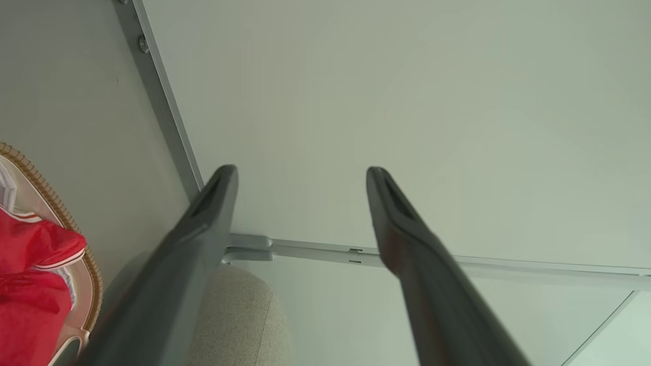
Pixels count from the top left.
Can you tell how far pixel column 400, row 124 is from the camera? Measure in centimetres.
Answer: 64.7
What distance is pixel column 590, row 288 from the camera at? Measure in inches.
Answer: 36.6
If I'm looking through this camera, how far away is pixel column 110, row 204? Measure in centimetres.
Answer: 59.1
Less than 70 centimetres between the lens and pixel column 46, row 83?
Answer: yes
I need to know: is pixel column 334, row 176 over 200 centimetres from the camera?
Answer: no
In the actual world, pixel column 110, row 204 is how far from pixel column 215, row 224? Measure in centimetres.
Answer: 64.8
